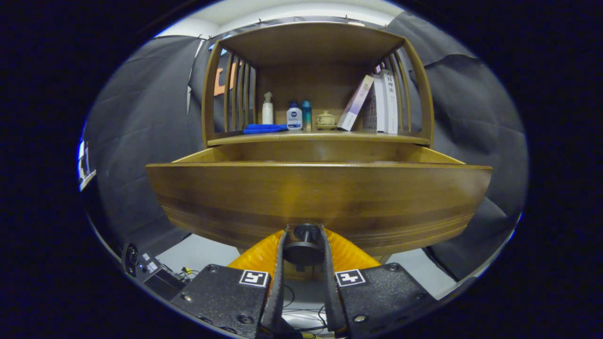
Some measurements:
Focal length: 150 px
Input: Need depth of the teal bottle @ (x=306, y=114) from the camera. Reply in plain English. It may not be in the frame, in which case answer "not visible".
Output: Depth: 54.8 centimeters.
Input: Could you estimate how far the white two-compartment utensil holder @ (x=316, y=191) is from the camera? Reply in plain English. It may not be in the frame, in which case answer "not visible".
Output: not visible
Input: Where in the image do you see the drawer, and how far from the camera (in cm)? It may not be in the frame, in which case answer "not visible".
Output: (x=320, y=197), 13.5 centimeters
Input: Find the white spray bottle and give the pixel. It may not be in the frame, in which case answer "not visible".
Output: (x=267, y=109)
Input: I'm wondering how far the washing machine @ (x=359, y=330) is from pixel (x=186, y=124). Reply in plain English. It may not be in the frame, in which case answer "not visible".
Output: not visible
